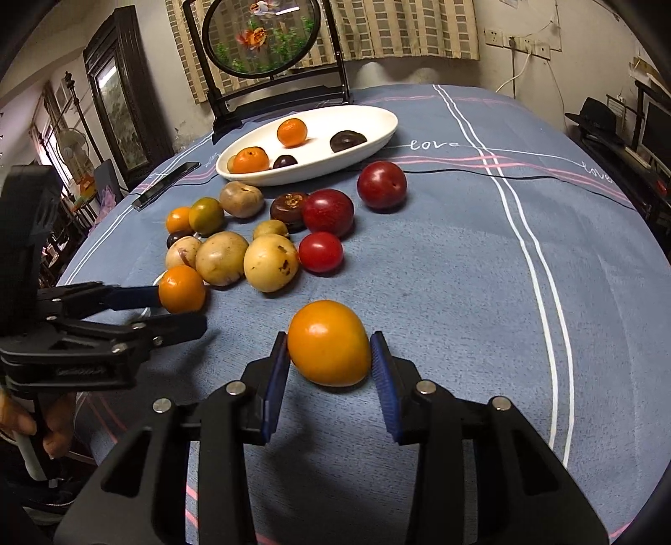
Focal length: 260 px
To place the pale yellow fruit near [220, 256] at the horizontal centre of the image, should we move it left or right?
right
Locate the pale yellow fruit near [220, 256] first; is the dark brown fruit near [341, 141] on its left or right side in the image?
right
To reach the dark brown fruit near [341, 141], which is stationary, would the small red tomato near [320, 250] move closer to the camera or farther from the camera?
farther
